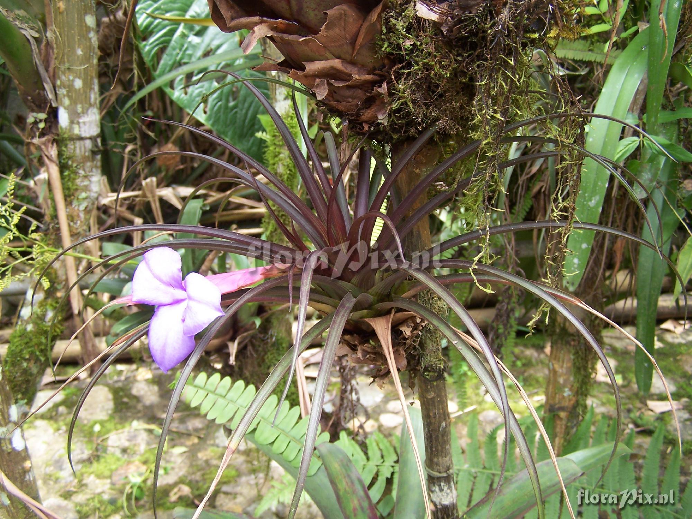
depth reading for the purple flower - 34.3 cm.
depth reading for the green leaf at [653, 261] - 55.6 cm.
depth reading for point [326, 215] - 40.7 cm.
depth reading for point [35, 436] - 82.2 cm.
